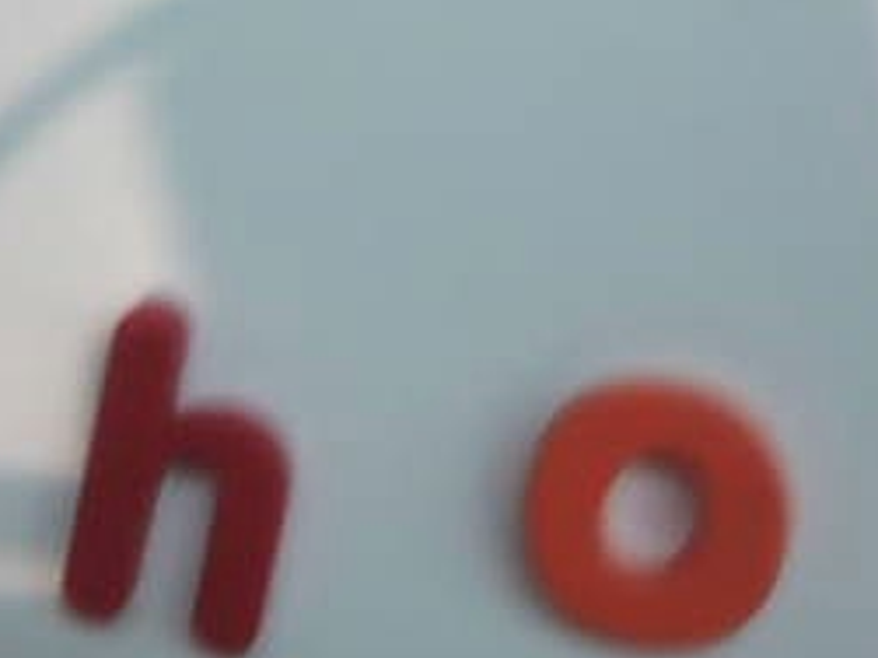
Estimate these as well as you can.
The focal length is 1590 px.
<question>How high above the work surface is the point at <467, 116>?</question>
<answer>Approximately 0.0 in.</answer>
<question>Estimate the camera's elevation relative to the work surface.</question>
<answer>Approximately 6.2 in.</answer>
